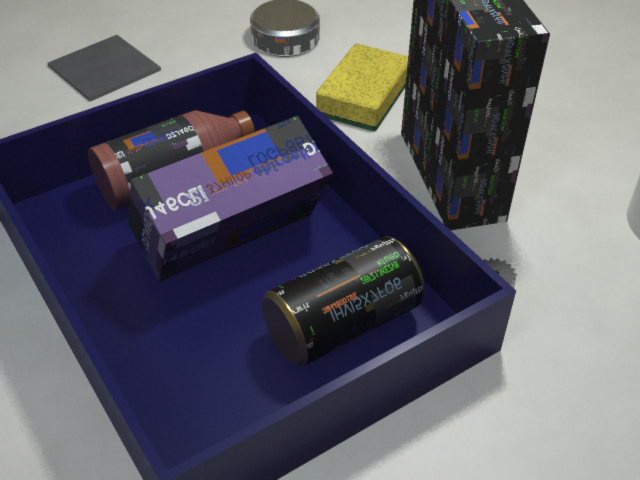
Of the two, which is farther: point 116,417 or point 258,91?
point 258,91

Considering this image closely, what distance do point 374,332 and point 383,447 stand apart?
0.108 m

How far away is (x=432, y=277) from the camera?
0.727 m

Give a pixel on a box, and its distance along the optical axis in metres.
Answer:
(471, 102), 0.687 metres

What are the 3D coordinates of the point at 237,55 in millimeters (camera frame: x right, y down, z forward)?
(-100, -224, 1007)

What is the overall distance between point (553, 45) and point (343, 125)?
31.1 centimetres

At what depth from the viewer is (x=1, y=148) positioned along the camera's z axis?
76.7cm

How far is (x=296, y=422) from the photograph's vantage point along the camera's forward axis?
1.871ft

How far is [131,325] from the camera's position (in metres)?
0.704

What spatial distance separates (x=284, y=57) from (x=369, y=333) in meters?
0.436

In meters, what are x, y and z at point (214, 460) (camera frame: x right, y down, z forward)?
(-0.069, 0.144, 0.540)

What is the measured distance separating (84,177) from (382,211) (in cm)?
30.9

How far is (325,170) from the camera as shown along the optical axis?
28.59 inches

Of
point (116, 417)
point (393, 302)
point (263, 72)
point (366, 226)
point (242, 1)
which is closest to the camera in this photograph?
point (116, 417)

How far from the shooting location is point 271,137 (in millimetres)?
727

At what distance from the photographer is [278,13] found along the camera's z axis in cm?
100.9

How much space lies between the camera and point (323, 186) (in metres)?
0.746

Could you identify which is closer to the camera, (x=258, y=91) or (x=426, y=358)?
(x=426, y=358)

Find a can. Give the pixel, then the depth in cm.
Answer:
(285, 27), 98.7 cm
